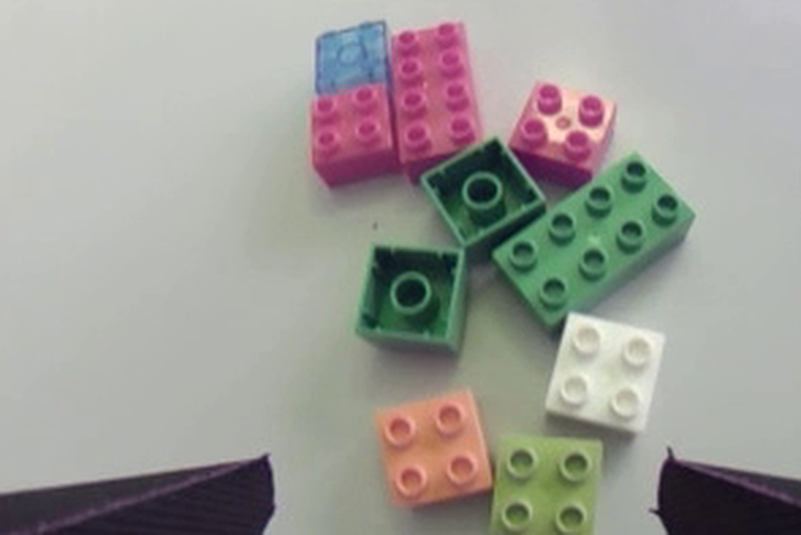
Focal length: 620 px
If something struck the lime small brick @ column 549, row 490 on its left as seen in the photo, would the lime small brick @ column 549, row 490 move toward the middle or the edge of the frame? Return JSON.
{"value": "the edge"}
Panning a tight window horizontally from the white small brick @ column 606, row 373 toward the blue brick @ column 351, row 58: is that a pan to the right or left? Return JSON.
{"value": "left"}
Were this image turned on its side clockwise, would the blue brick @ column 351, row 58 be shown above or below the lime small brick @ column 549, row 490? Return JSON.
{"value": "above"}
